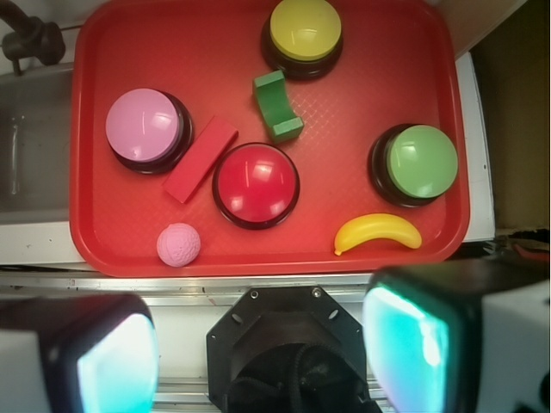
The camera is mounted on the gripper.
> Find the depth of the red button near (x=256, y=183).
The camera is 28.3 cm from the red button near (x=256, y=183).
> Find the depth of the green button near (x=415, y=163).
The camera is 27.4 cm from the green button near (x=415, y=163).
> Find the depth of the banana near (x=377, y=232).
The camera is 28.6 cm from the banana near (x=377, y=232).
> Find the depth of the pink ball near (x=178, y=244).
The camera is 28.2 cm from the pink ball near (x=178, y=244).
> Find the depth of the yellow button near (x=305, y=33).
The camera is 28.5 cm from the yellow button near (x=305, y=33).
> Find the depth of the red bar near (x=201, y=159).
The camera is 30.3 cm from the red bar near (x=201, y=159).
